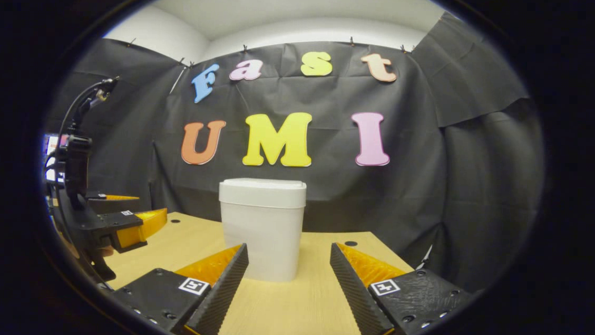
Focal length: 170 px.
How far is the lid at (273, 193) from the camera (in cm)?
37.6
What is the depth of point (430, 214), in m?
0.63
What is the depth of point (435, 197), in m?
0.63
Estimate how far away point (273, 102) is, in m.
0.85
